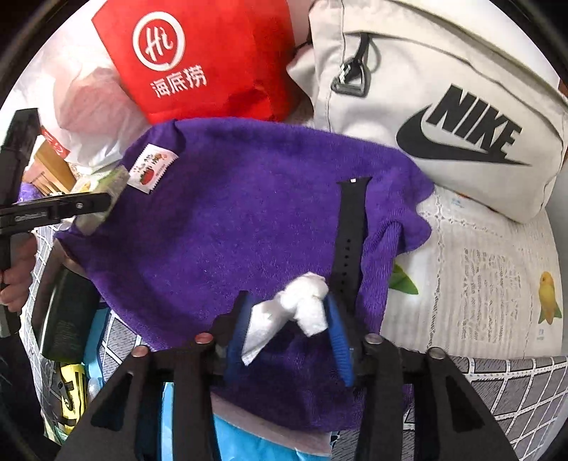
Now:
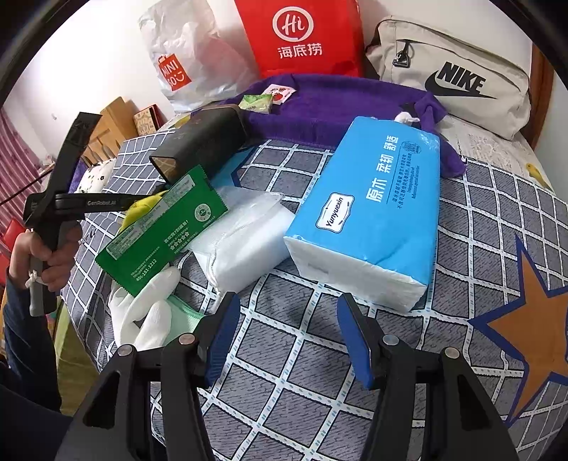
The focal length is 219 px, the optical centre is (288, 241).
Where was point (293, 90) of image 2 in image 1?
[171, 159]
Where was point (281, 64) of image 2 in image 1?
[161, 105]
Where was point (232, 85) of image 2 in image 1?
[114, 144]
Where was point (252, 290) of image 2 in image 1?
out of view
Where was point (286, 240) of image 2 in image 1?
out of view
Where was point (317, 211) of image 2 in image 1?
out of view
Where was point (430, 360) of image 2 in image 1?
on the gripper
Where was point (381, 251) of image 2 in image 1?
out of view
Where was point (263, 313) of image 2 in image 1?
out of view
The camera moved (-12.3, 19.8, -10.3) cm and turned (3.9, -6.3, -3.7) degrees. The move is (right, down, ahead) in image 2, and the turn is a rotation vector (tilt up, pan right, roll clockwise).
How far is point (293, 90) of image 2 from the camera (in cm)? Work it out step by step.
Same point in image 1: (171, 159)
Lens distortion: too large to triangulate
Estimated depth ≈ 35.5 cm
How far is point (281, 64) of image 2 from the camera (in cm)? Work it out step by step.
Same point in image 1: (161, 105)
Lens distortion: too large to triangulate
Estimated depth ≈ 35.7 cm
